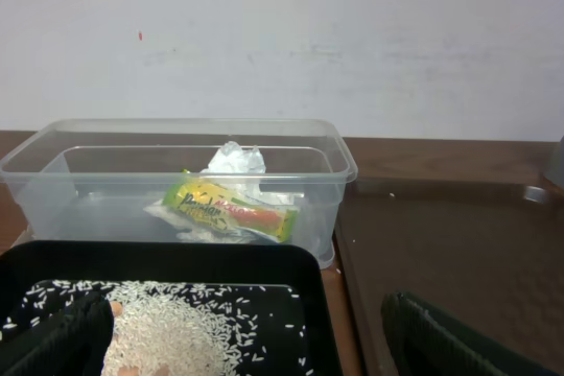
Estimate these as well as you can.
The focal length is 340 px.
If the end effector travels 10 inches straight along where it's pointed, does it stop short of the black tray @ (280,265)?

No.

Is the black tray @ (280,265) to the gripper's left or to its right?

Right.

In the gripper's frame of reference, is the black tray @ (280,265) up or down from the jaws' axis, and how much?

Down: 4.9 inches.

